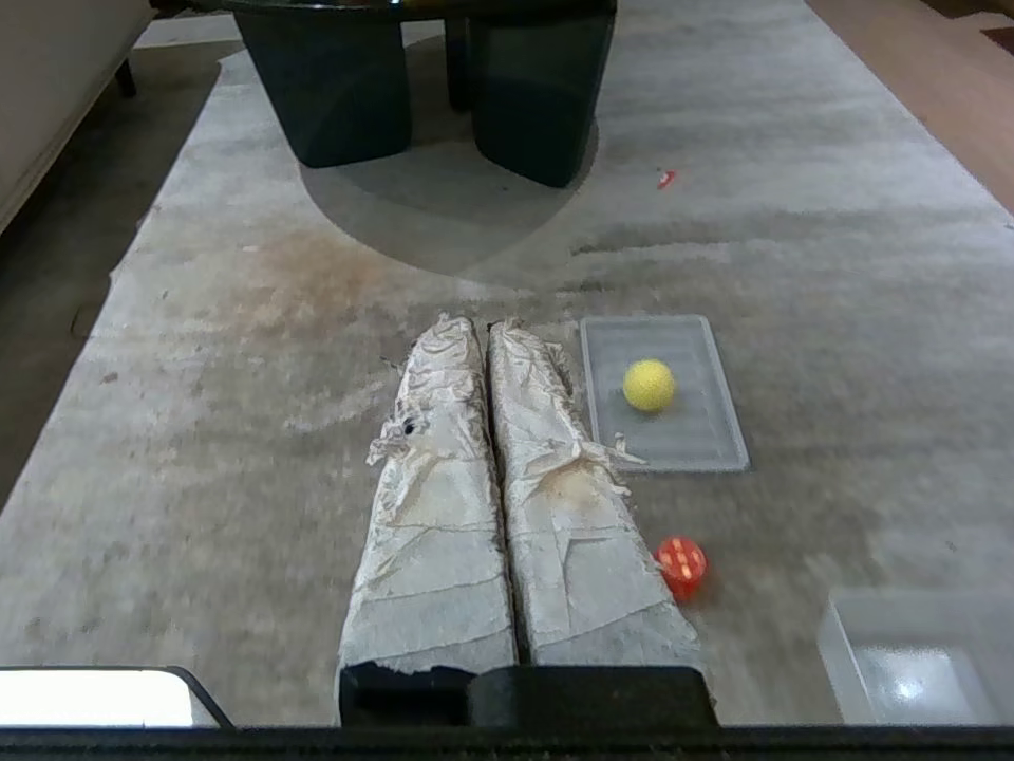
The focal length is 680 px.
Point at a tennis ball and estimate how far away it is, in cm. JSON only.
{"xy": [649, 386], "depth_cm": 86.1}
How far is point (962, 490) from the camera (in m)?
0.79
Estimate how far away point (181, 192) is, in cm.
137.5
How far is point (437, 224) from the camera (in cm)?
122.2
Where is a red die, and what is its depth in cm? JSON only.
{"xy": [680, 562], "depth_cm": 70.6}
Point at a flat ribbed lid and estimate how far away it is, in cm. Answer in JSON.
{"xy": [700, 445], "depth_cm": 85.8}
